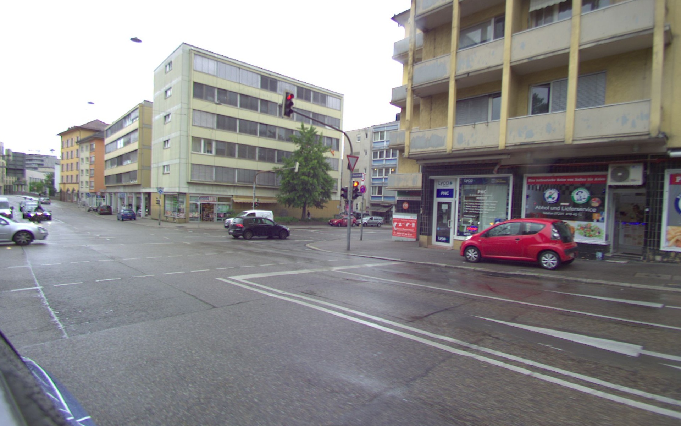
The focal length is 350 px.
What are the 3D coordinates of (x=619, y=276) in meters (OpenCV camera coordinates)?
(7.29, 1.61, 9.07)

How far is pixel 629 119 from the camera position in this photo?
10.2 meters

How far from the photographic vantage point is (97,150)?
78.8 meters

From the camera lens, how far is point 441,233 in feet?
57.0

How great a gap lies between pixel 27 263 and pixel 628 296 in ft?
68.4

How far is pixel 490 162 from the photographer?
14.0 metres

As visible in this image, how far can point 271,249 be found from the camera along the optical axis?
1690 cm

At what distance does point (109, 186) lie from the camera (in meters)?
67.5

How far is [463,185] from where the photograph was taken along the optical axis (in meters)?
15.6

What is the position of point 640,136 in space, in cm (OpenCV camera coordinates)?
(864, -206, 1001)

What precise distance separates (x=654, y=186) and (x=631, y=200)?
5374 millimetres

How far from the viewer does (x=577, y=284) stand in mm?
8928

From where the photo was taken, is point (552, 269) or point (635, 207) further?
point (635, 207)

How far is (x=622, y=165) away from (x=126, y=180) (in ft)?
207

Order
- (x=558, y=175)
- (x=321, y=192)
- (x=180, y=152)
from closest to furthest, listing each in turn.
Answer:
(x=558, y=175), (x=180, y=152), (x=321, y=192)

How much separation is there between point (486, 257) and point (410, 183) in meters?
12.0

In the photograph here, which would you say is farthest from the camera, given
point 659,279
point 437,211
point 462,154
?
point 437,211

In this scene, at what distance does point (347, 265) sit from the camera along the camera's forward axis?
11.3 meters

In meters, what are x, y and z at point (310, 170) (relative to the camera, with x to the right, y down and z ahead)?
(-2.92, -4.67, 41.79)

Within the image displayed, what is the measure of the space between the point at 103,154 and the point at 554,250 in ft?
301

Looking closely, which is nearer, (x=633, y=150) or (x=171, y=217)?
(x=633, y=150)

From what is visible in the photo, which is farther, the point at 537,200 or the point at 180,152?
the point at 180,152

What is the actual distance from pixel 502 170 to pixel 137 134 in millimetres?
53429
